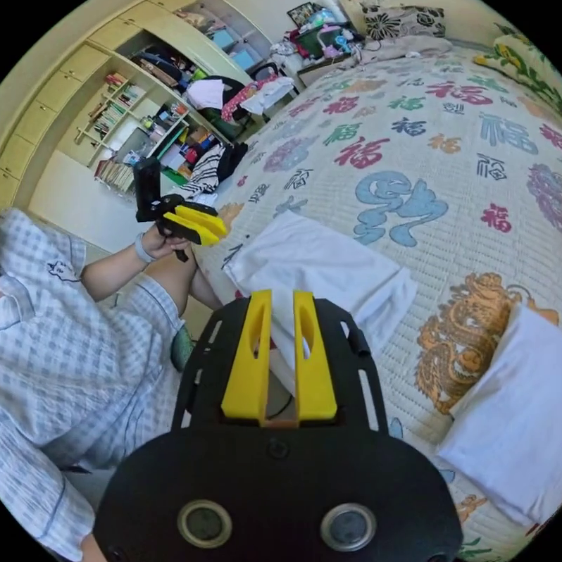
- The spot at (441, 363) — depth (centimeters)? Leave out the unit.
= 13.8
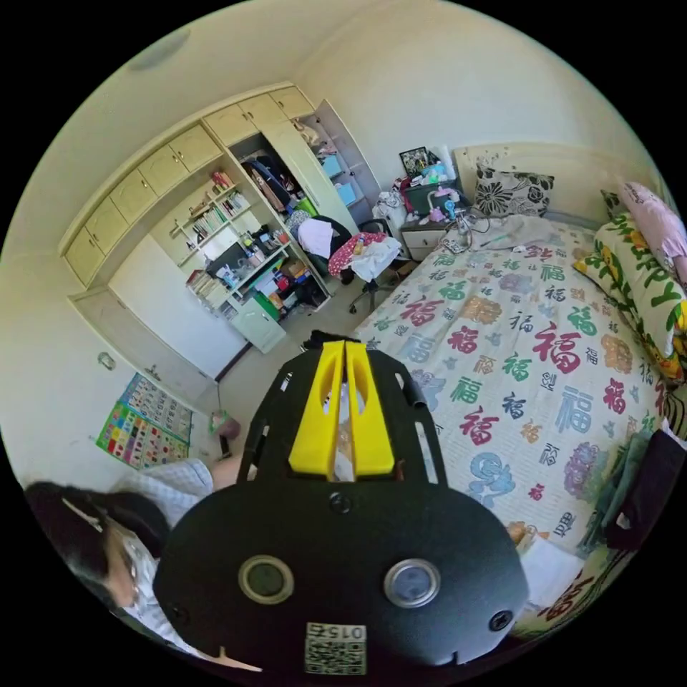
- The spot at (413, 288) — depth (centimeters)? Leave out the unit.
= 102.0
